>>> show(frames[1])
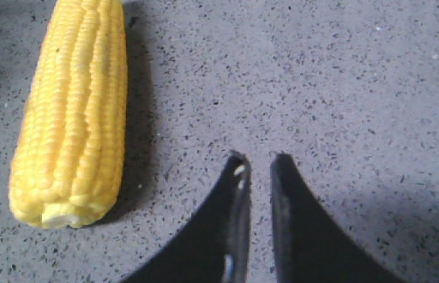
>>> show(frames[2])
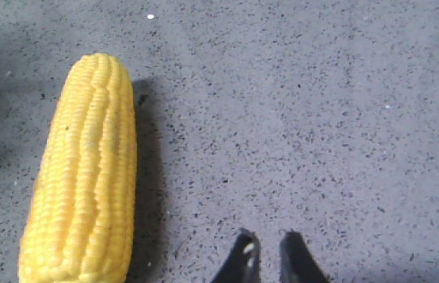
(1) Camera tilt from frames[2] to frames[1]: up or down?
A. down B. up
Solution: A
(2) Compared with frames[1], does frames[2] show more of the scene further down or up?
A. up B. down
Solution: A
